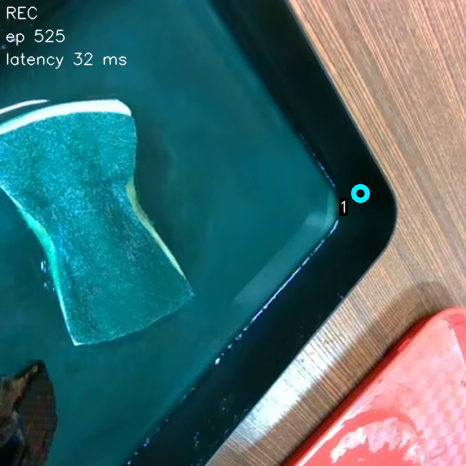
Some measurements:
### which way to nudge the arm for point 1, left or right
Right, I think.

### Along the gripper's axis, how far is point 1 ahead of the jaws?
Something like 150 mm.

